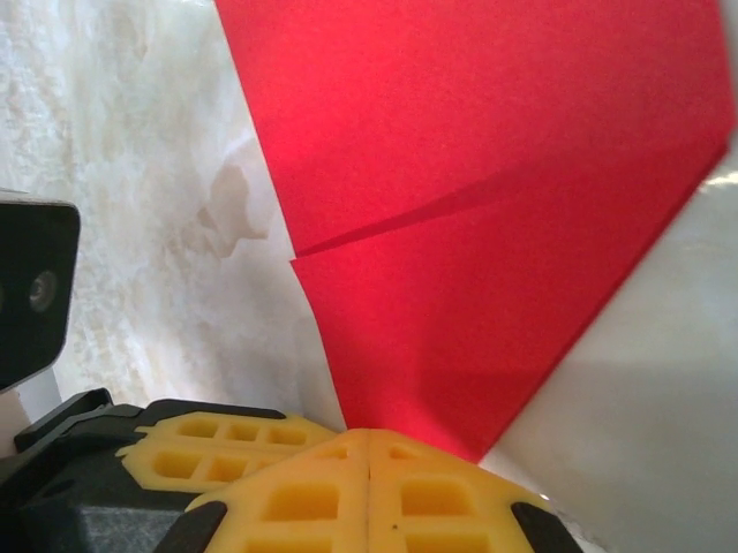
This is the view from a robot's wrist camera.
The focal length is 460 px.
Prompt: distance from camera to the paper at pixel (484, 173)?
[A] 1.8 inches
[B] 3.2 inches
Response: B

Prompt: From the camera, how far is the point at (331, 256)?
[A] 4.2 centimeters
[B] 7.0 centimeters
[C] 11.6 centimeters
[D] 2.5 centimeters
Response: C

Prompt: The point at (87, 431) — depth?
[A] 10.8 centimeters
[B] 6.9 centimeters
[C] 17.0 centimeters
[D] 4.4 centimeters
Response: A

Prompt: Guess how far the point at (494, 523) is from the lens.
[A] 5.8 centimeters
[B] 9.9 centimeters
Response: A

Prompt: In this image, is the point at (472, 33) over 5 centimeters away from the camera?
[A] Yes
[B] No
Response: A

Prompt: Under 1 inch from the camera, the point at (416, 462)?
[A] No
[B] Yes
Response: A

